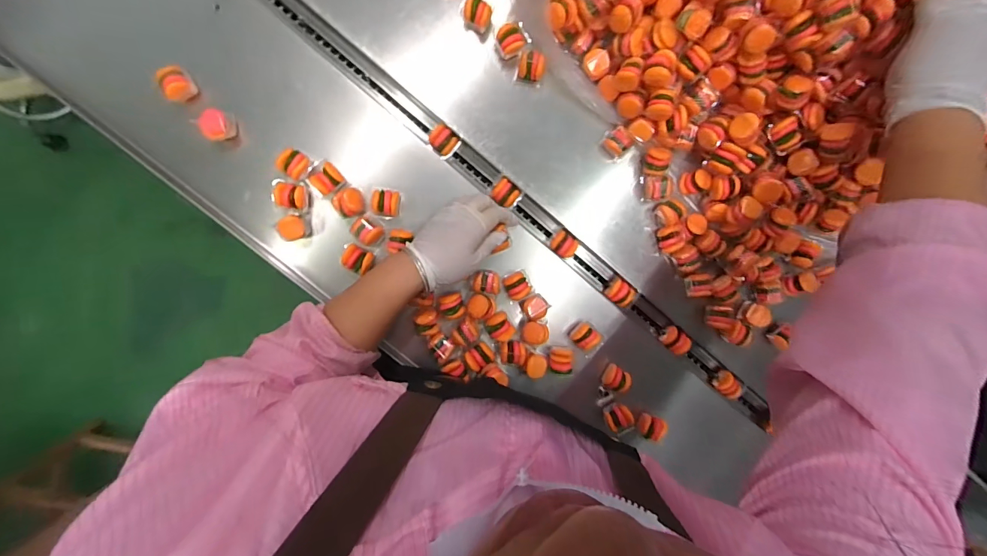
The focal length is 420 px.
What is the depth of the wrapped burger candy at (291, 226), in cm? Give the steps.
Endpoints: (275, 227), (311, 227)
Physical size ≈ 4.2 cm
Size in the image = 311 - 275 = 36 px
Distance from the camera = focal length × physical size / size in the image = 420 × 4.2 / 36 = 49.0 cm
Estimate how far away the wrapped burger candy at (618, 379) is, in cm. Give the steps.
Endpoints: (603, 370), (629, 388)
Physical size ≈ 4.2 cm
Size in the image = √((629 - 603)² + (388 - 370)²) = 32 px
Distance from the camera = focal length × physical size / size in the image = 420 × 4.2 / 32 = 55.1 cm
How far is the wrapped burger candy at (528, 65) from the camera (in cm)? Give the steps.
Endpoints: (530, 50), (530, 84)
Physical size ≈ 4.2 cm
Size in the image = 84 - 50 = 34 px
Distance from the camera = focal length × physical size / size in the image = 420 × 4.2 / 34 = 51.9 cm
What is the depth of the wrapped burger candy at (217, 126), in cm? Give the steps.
Endpoints: (196, 124), (237, 124)
Physical size ≈ 4.7 cm
Size in the image = 237 - 196 = 41 px
Distance from the camera = focal length × physical size / size in the image = 420 × 4.7 / 41 = 48.1 cm
